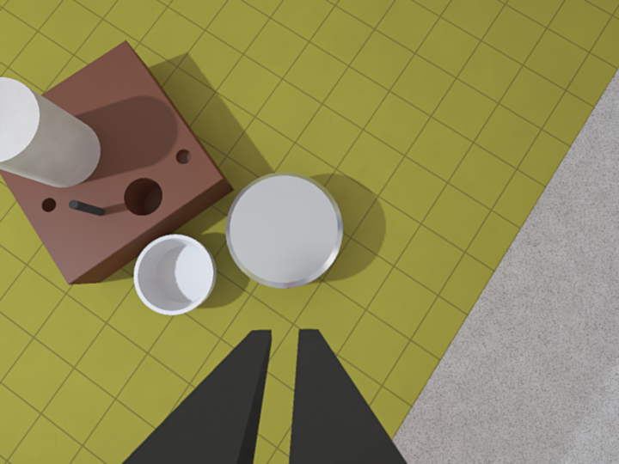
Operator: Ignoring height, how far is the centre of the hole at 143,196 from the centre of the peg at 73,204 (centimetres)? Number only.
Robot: 3
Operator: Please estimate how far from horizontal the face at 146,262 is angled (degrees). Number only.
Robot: 83
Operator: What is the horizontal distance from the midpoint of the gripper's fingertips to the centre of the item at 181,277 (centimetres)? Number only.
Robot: 10
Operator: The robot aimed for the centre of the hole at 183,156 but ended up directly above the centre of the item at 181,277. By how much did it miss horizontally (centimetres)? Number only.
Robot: 9
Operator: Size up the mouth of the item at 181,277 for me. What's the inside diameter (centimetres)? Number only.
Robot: 5
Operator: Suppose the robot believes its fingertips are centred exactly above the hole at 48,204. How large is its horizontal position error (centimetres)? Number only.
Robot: 19
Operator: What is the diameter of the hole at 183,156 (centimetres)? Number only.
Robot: 1
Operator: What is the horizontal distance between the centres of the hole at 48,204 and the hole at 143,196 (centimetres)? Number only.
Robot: 7
